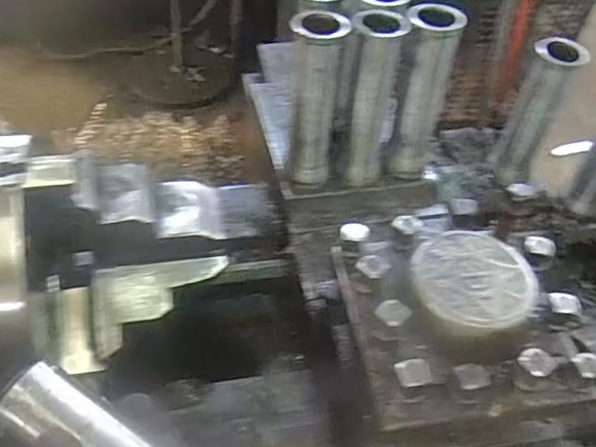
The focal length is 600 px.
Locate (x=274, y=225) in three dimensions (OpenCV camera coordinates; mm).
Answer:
(-29, 2, 727)

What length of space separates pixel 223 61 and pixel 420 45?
1.700 meters

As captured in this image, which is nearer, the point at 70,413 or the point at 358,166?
the point at 70,413

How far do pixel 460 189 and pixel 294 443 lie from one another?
1.269 ft

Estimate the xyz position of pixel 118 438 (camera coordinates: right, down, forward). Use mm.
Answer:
(-105, 126, 355)

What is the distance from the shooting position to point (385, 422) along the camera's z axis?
39.4 centimetres

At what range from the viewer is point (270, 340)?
727mm

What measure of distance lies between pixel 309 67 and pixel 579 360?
34.6cm

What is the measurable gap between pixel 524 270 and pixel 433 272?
2.52 inches

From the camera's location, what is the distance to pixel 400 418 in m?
0.394

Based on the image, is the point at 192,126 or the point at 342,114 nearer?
the point at 342,114

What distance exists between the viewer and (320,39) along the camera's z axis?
1.826ft

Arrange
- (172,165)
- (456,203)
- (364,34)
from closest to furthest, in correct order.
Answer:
(456,203), (364,34), (172,165)

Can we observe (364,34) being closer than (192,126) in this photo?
Yes

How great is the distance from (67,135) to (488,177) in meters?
1.111

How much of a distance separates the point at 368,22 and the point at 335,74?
5.8cm

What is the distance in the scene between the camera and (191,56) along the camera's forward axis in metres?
2.303

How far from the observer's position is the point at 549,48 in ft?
2.138

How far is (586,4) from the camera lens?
5.401 ft

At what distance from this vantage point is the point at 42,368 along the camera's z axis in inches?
14.41

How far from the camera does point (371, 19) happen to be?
22.71 inches

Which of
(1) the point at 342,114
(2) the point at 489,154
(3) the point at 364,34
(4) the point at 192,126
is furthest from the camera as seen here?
(4) the point at 192,126

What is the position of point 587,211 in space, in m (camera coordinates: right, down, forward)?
(0.377, -0.016, 0.792)
